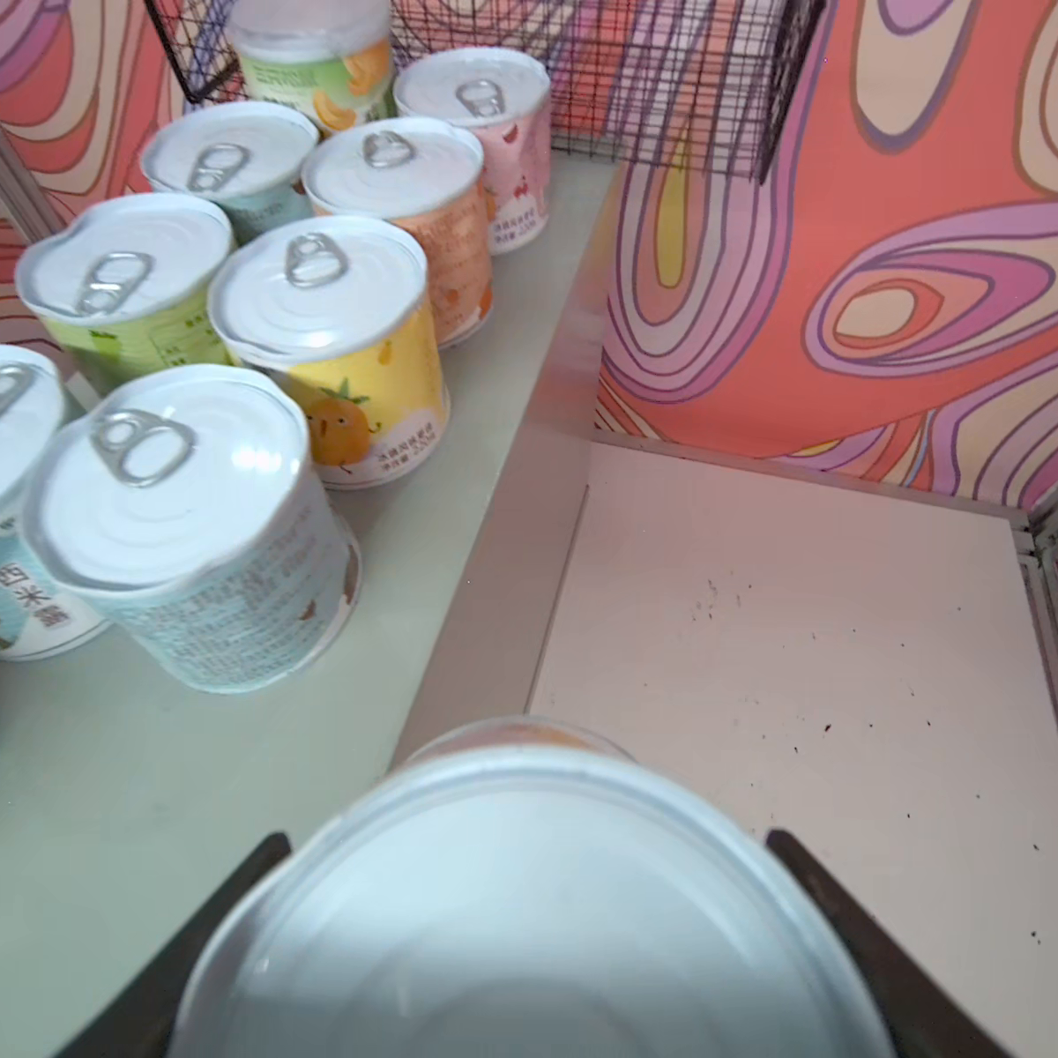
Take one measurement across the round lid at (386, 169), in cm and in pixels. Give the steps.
Actual size ≈ 7.5 cm
Opposite edges: (305, 183), (482, 153)
Size in pixels = √((482 - 305)² + (183 - 153)²) = 180 px
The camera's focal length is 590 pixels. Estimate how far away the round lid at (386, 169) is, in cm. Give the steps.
Depth = focal length × actual size / size in pixels = 590 × 7.5 / 180 = 24.6 cm
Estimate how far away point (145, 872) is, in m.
0.165
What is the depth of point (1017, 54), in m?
0.400
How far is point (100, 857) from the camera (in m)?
0.168
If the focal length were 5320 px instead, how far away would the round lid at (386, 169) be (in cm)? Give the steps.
Depth = focal length × actual size / size in pixels = 5320 × 7.5 / 180 = 221.7 cm
